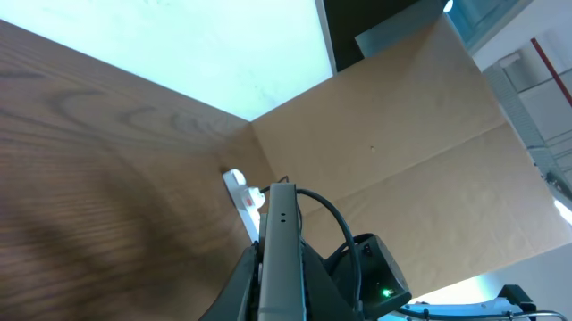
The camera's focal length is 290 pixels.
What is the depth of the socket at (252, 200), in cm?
65.5
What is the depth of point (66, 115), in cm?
34.7
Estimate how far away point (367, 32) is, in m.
1.067
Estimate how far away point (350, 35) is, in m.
1.055
